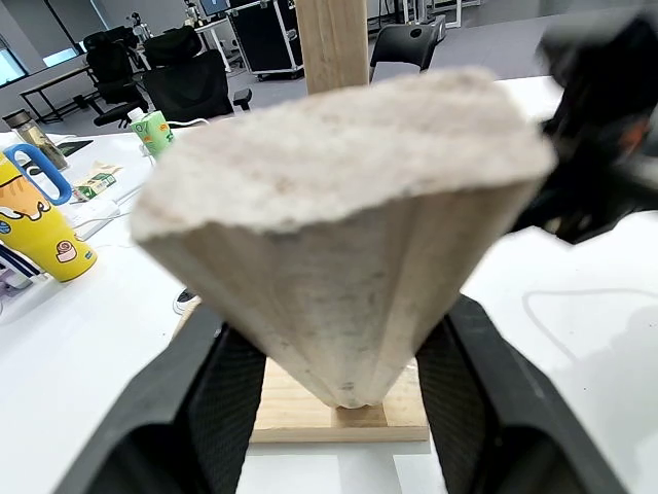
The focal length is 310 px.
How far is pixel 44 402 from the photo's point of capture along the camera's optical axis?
0.896 ft

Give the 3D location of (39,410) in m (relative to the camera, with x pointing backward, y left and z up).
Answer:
(-0.269, 0.259, -0.123)

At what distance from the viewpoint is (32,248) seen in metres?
0.358

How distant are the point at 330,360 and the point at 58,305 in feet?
1.437

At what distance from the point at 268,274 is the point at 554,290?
28.0 cm

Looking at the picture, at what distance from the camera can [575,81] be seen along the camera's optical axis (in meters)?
0.122

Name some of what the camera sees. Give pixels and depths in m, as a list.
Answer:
- leg (339, 236): 0.040 m

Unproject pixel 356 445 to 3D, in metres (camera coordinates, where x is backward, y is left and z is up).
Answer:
(-0.202, -0.013, -0.114)

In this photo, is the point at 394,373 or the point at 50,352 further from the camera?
the point at 50,352

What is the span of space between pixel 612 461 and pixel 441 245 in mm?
221

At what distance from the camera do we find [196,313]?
6.7 cm

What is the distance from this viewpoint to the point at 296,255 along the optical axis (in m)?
0.043

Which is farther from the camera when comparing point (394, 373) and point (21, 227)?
point (21, 227)

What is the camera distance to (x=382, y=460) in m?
0.193

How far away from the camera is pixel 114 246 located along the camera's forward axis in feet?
1.421

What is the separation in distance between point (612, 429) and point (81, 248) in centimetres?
54.9

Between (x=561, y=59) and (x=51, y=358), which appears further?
(x=51, y=358)

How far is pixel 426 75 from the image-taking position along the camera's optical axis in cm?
4.6
